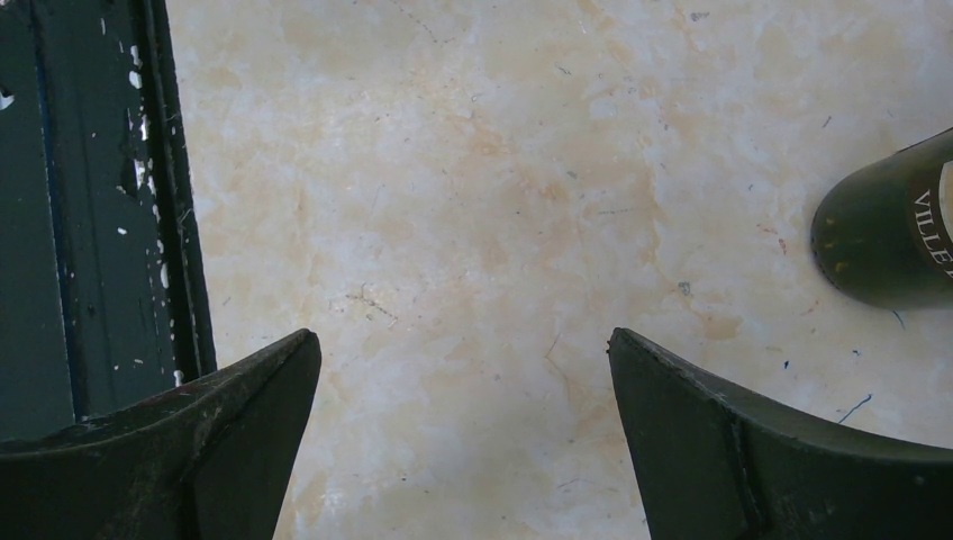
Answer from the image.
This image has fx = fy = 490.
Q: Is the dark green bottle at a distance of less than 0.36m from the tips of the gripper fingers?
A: Yes.
